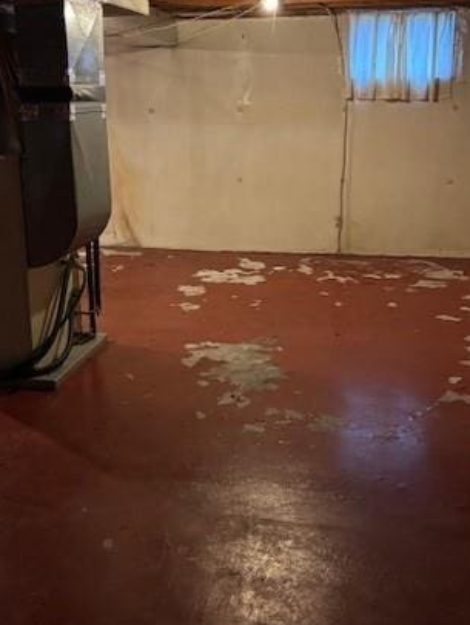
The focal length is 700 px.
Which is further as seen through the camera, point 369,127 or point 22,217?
point 369,127

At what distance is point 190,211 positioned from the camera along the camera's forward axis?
6.60 m

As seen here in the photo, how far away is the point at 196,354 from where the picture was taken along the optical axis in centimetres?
401

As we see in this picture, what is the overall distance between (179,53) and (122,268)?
2.07 m

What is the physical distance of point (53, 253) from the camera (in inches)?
131

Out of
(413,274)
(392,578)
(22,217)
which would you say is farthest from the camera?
(413,274)

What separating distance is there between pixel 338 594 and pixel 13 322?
82.0 inches

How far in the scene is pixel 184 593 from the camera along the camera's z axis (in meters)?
2.12

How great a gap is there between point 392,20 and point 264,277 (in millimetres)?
2444

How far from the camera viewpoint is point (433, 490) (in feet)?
8.85

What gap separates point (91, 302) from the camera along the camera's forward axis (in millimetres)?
4057

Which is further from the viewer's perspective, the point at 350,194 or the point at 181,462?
the point at 350,194

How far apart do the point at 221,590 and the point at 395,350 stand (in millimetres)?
2328

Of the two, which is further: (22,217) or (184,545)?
(22,217)

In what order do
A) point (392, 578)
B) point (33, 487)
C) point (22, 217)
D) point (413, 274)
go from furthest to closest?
point (413, 274)
point (22, 217)
point (33, 487)
point (392, 578)

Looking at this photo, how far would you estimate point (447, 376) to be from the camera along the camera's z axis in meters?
3.77

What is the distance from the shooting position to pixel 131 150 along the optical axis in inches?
257

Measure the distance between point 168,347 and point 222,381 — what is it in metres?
0.59

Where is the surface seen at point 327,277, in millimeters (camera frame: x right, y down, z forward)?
(746, -286, 5721)

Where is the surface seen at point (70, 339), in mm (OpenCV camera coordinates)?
(-912, 148, 3832)

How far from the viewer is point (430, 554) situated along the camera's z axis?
2327 millimetres

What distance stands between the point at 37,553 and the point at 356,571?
101cm

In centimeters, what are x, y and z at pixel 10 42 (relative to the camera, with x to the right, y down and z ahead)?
(-103, -124, 308)
